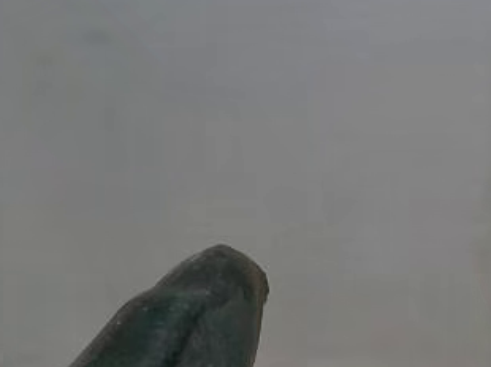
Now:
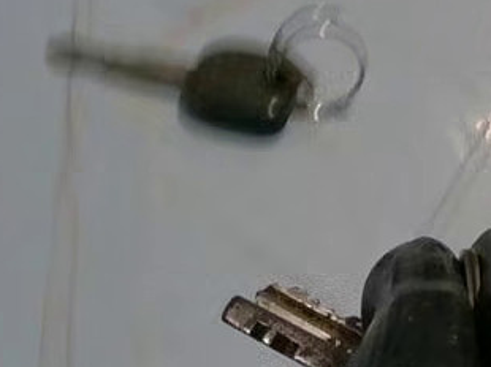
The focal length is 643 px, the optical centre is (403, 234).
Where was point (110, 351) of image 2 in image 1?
out of view
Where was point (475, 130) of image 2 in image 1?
out of view
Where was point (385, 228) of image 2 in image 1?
out of view
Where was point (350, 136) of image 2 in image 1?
out of view
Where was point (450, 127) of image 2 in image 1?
out of view
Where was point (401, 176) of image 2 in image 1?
out of view
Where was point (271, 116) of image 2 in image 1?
out of view
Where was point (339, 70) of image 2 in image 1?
out of view
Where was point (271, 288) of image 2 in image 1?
out of view
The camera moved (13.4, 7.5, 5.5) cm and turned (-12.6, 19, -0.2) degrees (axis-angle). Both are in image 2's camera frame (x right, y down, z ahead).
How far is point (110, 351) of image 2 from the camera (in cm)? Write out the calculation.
In image 1: out of view, so can't triangulate
Depth by eye ≈ 13.6 cm
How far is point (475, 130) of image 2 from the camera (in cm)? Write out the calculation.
In image 1: out of view, so can't triangulate
Depth by eye ≈ 22.7 cm
